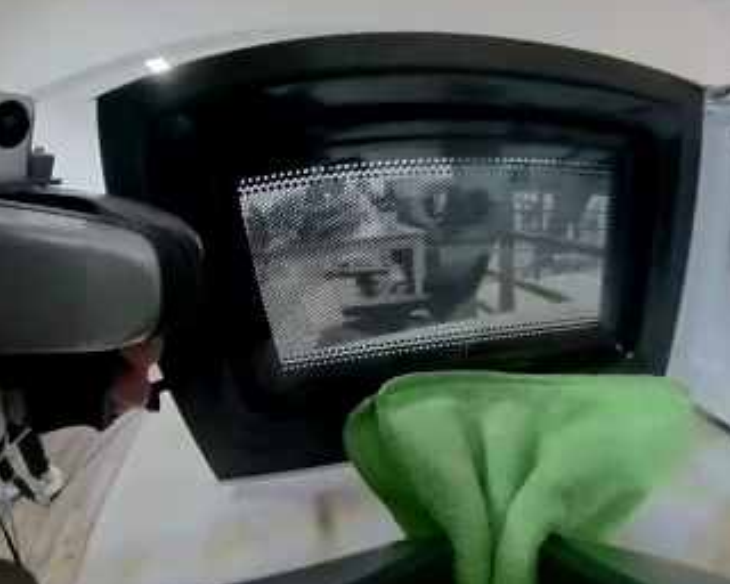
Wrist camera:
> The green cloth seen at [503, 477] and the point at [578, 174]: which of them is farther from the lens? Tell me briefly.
The point at [578, 174], by depth.
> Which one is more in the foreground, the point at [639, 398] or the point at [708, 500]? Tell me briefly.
The point at [639, 398], it seems.
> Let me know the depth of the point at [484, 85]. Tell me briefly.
The point at [484, 85] sits about 6.4 inches away.
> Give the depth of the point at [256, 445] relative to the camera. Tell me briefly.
Somewhere near 8.6 inches.
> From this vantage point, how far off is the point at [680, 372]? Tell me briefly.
Close to 7.3 inches.
